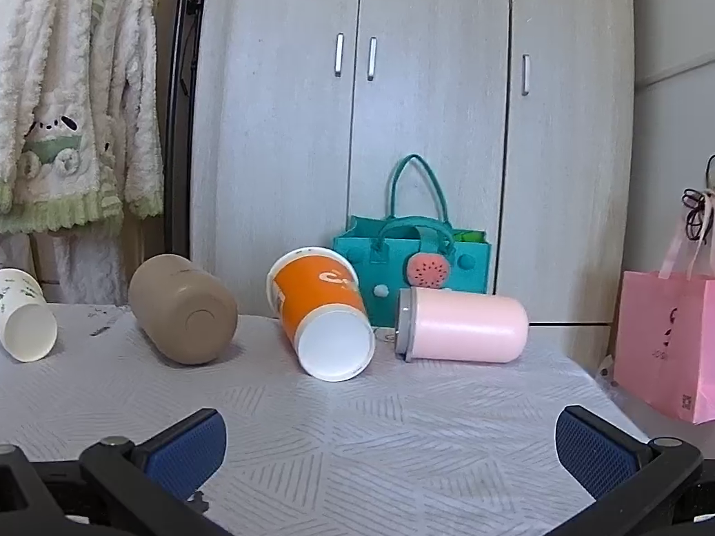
In 'from the camera, the tan cup located at (185,318) is on the ___ of the pink tumbler', which option is correct, right or left?
Left
In the picture, is moving to the tan cup located at (185,318) from the centre a move away from or towards the left edge?
Towards
An arm moving in from the image's left side grabs the first object it reaches horizontally. Which is it, the pink tumbler or the orange paper cup located at (323,323)?
The orange paper cup
If you stood in front of the camera, facing it, which way, left or right, would you turn your head to look straight at the pink bag located at (673,347)?
Left
